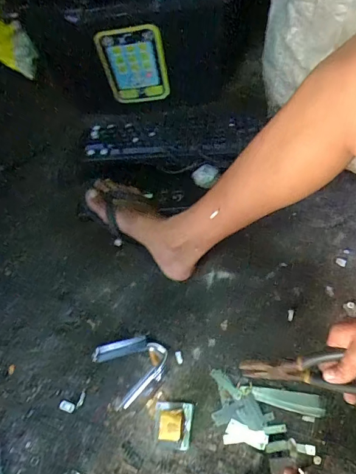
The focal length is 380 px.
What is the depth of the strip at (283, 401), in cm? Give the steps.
Edges: (253, 397), (324, 408)
Real size ≈ 11.7 cm
Size in the image = √((324 - 253)² + (408 - 397)²) = 72 px
Distance from the camera = focal length · real size / size in the image = 380 · 11.7 / 72 = 61.8 cm
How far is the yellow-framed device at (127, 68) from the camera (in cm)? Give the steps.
Edges: (125, 27), (138, 102)
Real size ≈ 15.4 cm
Size in the image = √((138 - 125)² + (102 - 27)²) = 76 px
Distance from the camera = focal length · real size / size in the image = 380 · 15.4 / 76 = 77.0 cm
